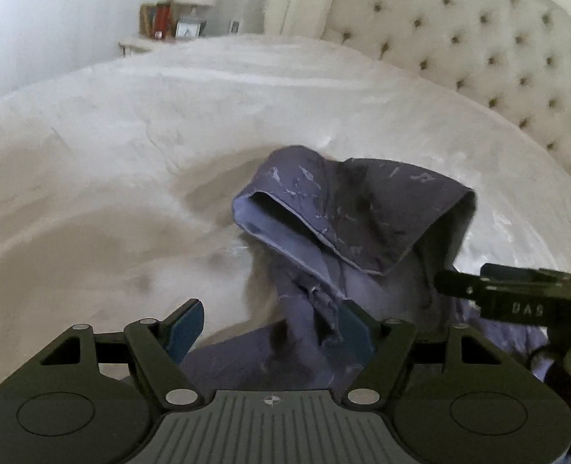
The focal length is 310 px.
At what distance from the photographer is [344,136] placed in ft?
1.43

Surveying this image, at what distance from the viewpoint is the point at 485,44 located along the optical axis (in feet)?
2.66

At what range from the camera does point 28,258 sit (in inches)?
6.42

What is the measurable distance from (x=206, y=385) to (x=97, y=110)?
0.35 m

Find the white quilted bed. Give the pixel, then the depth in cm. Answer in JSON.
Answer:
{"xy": [89, 166], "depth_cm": 24.5}

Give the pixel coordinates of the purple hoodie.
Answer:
[358,216]

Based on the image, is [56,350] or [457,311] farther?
[457,311]

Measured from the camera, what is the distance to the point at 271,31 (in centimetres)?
116.0

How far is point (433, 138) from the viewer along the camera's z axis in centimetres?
56.1

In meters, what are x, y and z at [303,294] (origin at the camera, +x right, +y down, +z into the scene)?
(0.012, 0.041, 0.202)

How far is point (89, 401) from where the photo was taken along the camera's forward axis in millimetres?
50

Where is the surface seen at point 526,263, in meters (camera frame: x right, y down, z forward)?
(0.344, 0.043, 0.342)

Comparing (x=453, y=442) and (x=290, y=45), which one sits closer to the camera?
(x=453, y=442)

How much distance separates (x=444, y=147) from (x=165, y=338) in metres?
0.60

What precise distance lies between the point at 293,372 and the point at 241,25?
61.33 inches

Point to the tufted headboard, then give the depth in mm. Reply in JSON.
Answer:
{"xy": [482, 54], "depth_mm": 840}

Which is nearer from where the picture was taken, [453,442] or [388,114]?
[453,442]

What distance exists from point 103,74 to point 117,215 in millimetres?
349

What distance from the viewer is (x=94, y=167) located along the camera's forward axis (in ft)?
0.80

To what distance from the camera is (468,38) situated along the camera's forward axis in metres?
0.83
